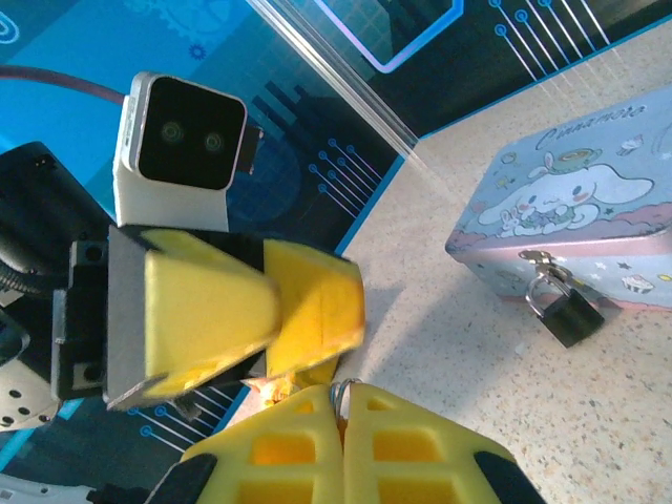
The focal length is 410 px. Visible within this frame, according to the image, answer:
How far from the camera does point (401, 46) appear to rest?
73.3 cm

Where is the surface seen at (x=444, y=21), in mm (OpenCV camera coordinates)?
(170, -372, 646)

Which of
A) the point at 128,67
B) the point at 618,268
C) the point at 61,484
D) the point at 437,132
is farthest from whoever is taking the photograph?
the point at 437,132

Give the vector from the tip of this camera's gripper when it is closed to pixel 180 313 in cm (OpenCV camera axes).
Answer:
(-4.3, -2.0, 1.5)

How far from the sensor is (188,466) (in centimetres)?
6.0

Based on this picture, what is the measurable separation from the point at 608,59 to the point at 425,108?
0.369 meters

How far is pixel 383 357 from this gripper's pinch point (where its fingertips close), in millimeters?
367

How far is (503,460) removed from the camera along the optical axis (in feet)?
0.198

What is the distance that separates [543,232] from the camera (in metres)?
0.268

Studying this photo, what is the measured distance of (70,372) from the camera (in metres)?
0.147

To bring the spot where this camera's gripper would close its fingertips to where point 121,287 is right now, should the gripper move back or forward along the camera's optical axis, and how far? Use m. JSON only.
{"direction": "forward", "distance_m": 0.035}

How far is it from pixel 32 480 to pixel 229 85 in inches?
27.99

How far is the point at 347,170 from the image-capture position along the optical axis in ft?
2.834

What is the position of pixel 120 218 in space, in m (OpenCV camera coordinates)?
(-0.090, -0.015, 0.170)

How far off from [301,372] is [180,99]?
37.9 cm

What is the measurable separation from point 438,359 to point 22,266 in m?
0.320

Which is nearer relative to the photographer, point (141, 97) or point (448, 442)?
point (448, 442)

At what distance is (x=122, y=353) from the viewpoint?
127 mm

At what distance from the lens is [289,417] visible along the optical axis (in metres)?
0.076

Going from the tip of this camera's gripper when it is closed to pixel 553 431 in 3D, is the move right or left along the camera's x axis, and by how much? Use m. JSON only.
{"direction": "right", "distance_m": 0.134}

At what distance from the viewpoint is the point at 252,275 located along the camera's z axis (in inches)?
4.52

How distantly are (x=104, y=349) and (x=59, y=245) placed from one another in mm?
89

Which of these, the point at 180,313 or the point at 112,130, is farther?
the point at 112,130

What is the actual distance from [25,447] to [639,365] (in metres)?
0.759

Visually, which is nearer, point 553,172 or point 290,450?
point 290,450

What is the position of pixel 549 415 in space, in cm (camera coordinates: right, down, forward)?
(13.8, 10.3, 26.5)

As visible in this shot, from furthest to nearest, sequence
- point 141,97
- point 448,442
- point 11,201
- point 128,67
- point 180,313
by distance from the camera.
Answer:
point 128,67 > point 11,201 > point 141,97 > point 180,313 > point 448,442
